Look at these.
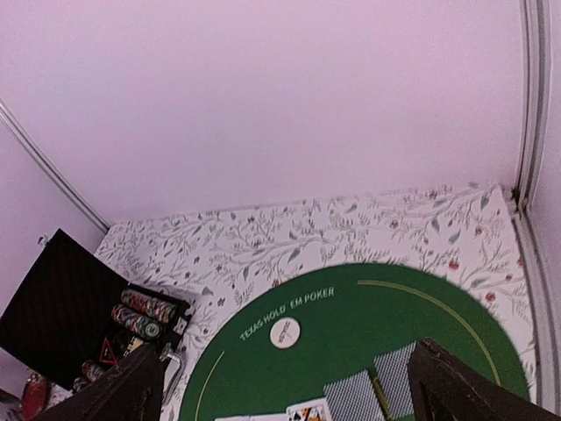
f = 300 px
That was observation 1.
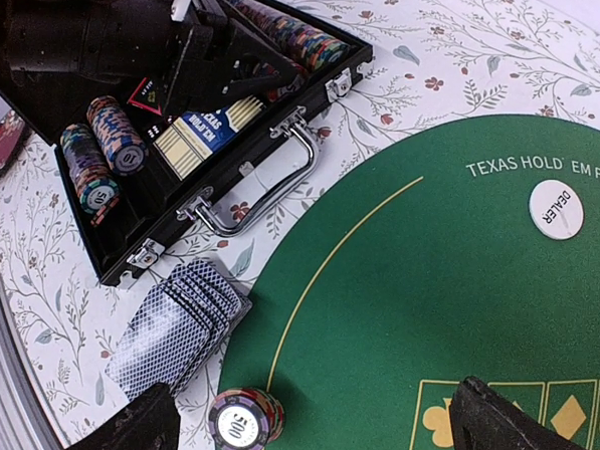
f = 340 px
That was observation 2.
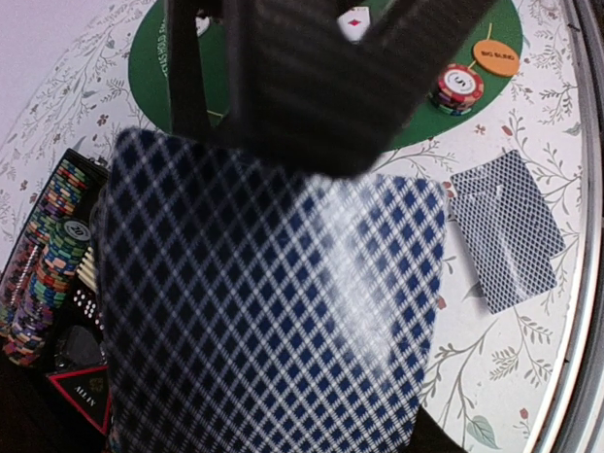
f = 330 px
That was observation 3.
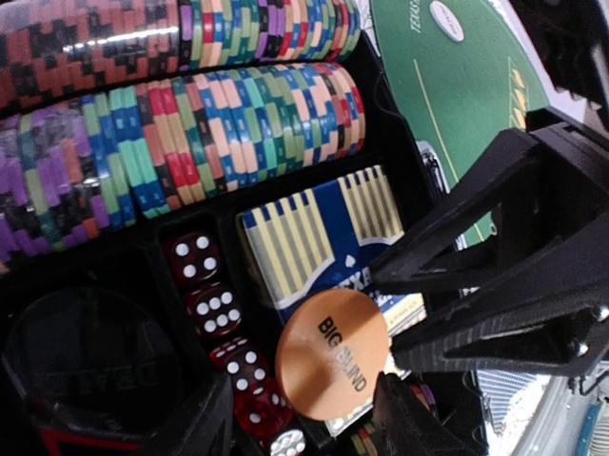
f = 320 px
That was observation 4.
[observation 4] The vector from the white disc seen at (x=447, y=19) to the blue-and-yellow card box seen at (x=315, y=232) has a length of 284 millimeters.
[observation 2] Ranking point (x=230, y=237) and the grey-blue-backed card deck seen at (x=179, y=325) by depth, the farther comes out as point (x=230, y=237).
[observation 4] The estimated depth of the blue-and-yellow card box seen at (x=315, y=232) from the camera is 109 millimeters.
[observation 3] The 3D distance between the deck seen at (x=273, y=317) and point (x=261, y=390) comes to 14 millimeters.
